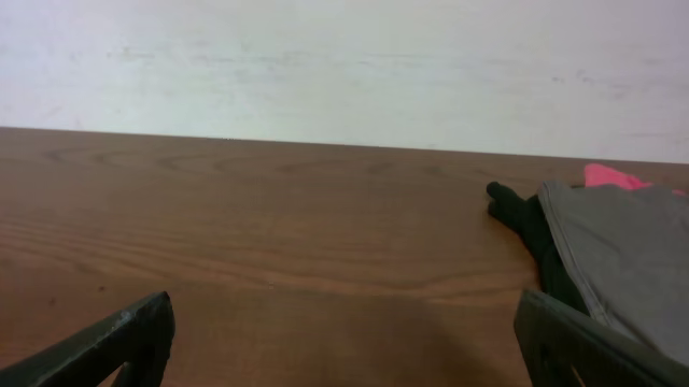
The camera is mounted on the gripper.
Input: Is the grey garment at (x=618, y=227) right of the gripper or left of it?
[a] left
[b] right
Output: [b] right
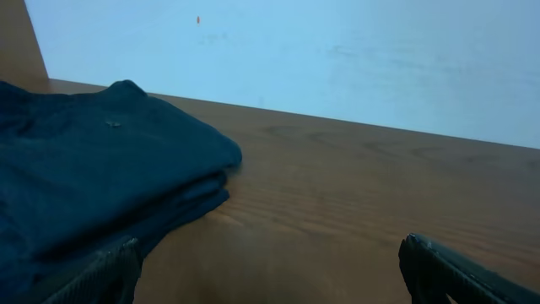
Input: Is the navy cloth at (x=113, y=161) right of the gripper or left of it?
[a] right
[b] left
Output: [b] left
